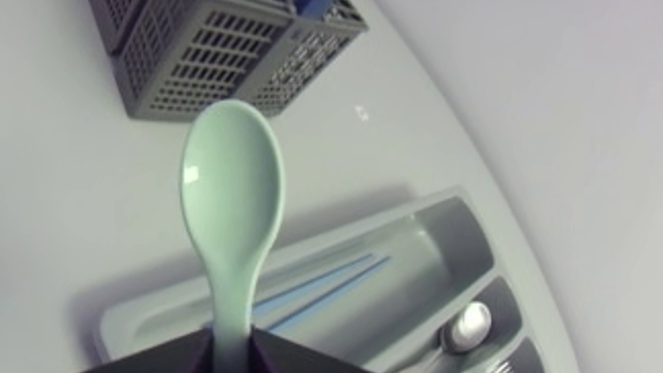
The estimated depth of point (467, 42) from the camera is 69.6 cm.
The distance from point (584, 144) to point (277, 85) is 49.2 cm.
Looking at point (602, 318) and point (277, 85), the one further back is point (602, 318).
